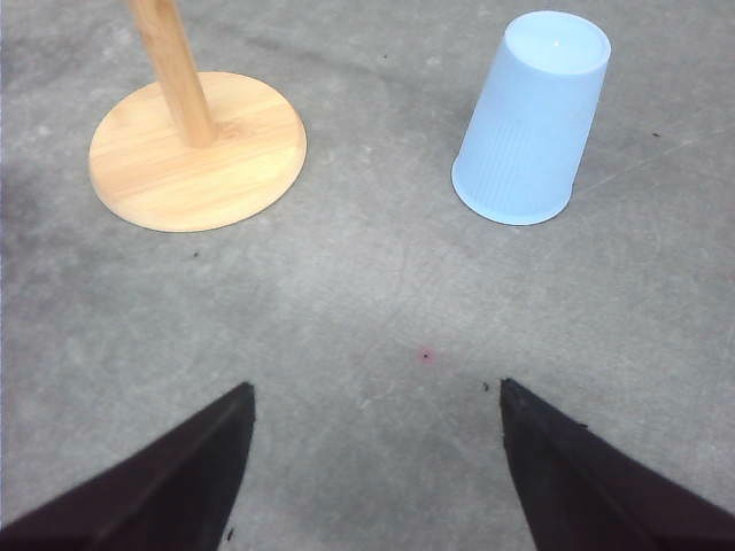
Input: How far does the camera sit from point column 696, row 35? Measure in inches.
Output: ~19in
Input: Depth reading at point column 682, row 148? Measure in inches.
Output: ~15in
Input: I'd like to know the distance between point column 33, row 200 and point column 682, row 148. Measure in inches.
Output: ~18in
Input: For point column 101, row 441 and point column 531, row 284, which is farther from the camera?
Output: Point column 531, row 284
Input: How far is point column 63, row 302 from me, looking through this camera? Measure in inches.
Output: ~12in
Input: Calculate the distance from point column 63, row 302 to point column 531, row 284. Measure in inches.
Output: ~11in
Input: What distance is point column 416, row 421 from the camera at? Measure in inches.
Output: ~11in
